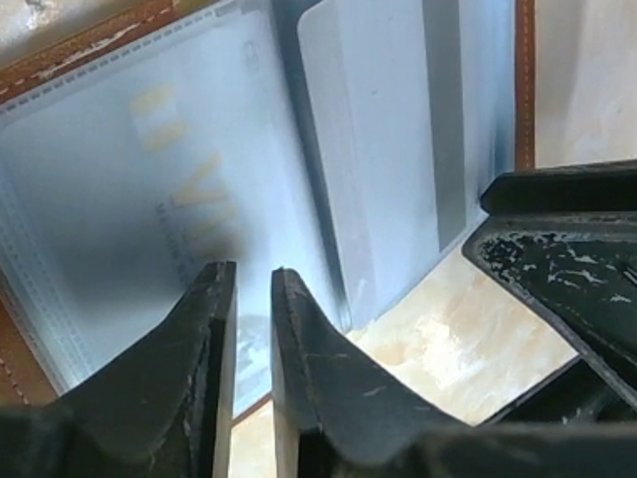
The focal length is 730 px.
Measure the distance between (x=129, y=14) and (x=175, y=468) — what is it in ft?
0.284

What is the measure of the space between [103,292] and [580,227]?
10.8cm

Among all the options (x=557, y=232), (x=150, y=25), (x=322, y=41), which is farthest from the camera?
(x=557, y=232)

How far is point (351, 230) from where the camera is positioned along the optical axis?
17.1 centimetres

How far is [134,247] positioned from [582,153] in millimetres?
171

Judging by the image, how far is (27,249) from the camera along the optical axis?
122mm

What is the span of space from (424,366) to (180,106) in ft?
0.451

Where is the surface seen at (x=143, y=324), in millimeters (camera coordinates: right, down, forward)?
(-36, 17, 146)

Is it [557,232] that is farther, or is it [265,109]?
[557,232]

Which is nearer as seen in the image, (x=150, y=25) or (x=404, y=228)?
(x=150, y=25)

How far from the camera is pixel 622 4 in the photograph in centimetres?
23.3

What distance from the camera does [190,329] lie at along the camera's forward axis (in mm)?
104

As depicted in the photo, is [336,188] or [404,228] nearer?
[336,188]

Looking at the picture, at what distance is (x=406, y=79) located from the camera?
6.47 inches

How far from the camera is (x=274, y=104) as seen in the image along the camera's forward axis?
0.145 m

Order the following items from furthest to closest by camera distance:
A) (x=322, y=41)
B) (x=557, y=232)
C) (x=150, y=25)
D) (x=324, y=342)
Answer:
(x=557, y=232)
(x=322, y=41)
(x=150, y=25)
(x=324, y=342)

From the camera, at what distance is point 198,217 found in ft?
0.470

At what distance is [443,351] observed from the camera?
0.790 ft

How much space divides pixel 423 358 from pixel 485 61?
0.097 m

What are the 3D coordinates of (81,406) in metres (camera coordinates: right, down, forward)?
(-0.025, 0.018, 0.076)

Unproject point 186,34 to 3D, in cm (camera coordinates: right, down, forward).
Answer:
(-2.4, -3.7, 12.6)

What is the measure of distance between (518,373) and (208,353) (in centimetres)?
20.4

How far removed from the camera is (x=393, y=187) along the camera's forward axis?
17.6 cm
